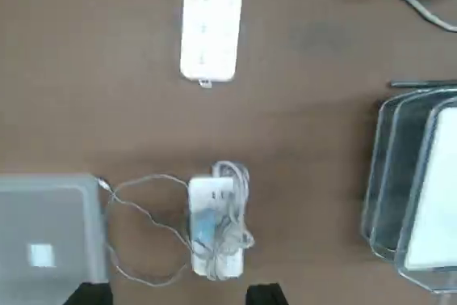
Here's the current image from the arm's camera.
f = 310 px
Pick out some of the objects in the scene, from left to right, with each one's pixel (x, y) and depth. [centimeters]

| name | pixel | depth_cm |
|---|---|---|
| white power strip | [217, 241] | 51.5 |
| white cable | [232, 235] | 51.0 |
| clear plastic container | [403, 119] | 42.8 |
| clear plastic container | [426, 255] | 42.9 |

